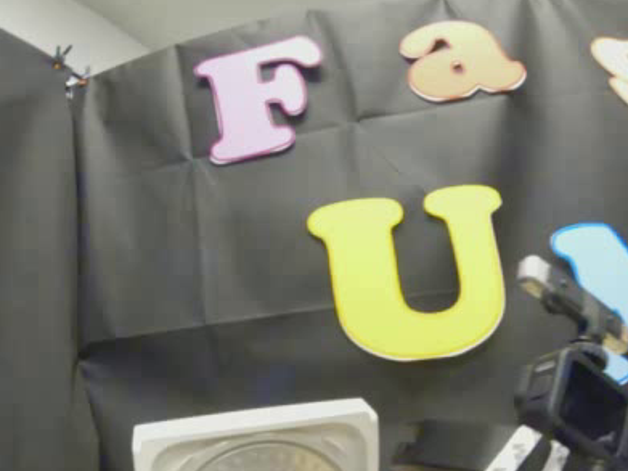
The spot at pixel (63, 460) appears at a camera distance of 788 millimeters.
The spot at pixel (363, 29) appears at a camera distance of 1130 millimeters.
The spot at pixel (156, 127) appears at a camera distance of 1155 millimeters.
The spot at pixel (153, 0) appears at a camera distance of 2391 millimeters.
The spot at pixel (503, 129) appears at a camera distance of 962 millimeters.
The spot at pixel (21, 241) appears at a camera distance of 904 millimeters.
